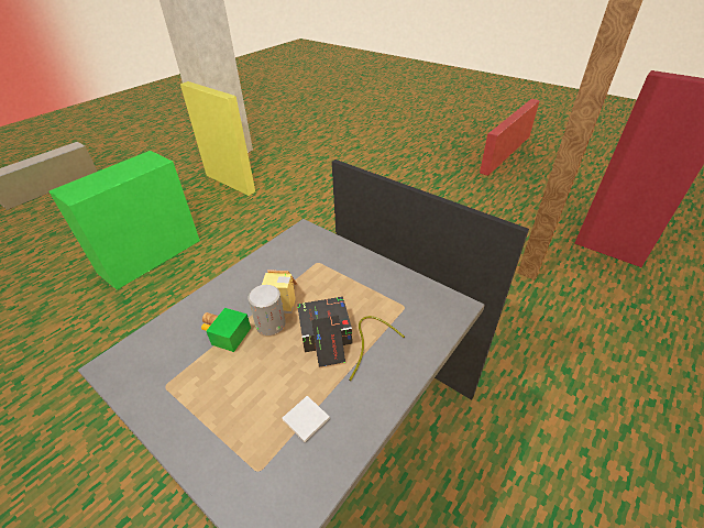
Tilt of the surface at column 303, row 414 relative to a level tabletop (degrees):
0
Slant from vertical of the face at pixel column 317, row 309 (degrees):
90
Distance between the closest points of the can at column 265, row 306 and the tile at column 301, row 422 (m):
0.194
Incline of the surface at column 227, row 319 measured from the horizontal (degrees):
0
